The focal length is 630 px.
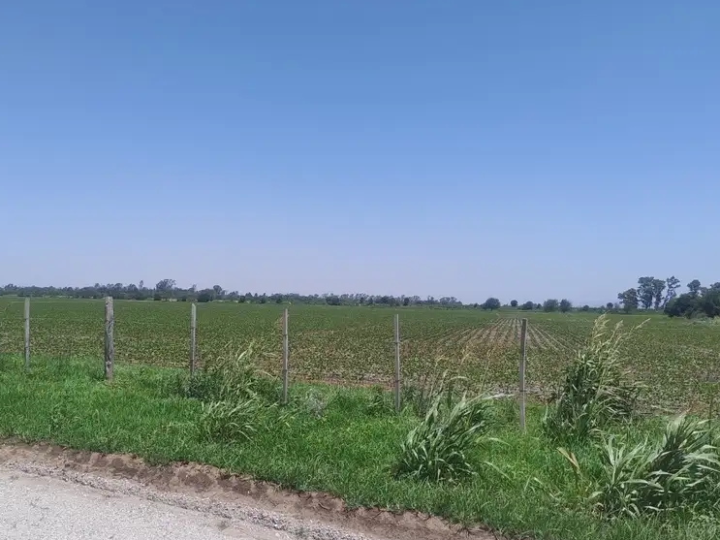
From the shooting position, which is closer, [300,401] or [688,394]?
[300,401]

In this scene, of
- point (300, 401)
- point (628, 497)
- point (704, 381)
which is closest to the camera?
point (628, 497)

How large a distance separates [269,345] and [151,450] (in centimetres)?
1898

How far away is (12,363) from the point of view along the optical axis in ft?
44.1

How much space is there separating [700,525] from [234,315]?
63393mm

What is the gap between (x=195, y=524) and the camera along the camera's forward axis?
5.30 metres

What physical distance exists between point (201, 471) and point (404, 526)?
2322mm

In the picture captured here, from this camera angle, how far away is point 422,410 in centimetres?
897

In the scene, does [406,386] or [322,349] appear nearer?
[406,386]

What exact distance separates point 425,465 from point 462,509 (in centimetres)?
92

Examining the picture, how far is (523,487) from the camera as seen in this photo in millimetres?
6022

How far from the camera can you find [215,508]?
566cm

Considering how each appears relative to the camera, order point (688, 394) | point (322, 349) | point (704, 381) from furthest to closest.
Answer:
point (322, 349)
point (704, 381)
point (688, 394)

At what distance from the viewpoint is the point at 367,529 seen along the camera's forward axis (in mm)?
5293

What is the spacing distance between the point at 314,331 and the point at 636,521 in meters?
41.3

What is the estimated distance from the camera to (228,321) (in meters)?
53.1

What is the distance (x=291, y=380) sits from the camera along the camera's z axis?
14310 mm

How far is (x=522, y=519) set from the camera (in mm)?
5173

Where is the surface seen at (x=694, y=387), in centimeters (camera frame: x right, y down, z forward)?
(855, 304, 1664)

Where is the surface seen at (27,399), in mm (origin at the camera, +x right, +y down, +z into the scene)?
(-5140, 2012, 9322)

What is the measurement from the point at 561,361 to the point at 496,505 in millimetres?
18204

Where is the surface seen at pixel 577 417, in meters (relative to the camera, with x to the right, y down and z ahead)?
(2.78, 1.91, 8.20)

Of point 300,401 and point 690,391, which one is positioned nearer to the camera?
point 300,401
